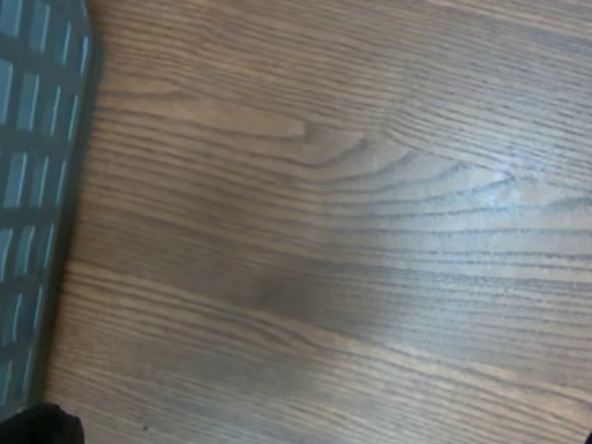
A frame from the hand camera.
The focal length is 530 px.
* **3D distance between the spot at pixel x=169, y=318 and the spot at pixel x=560, y=384 (centimeters):** 25.4
* **the spot at pixel x=169, y=318 depth (centimeters):** 34.5
* **measured depth of the spot at pixel x=325, y=277 (centimeters):** 33.3
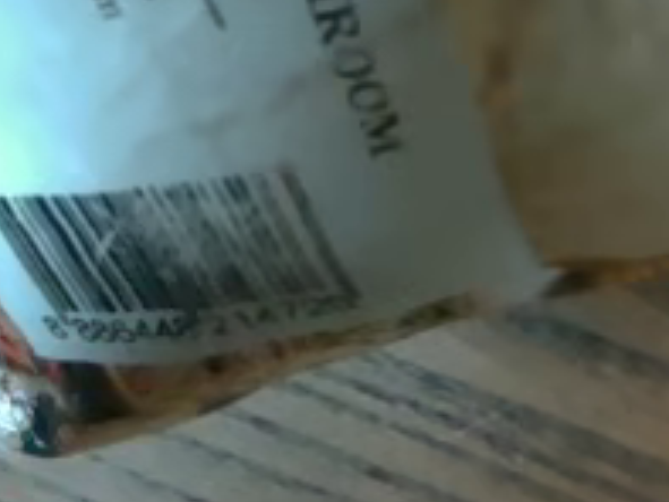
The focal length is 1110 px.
* **3D distance between the spot at pixel x=49, y=93 and the spot at pixel x=531, y=239 (centimeters):** 3.0
* **the spot at pixel x=487, y=446 depth (centimeters):** 12.2
* **measured depth of the spot at pixel x=531, y=239 (centimeters):** 6.7
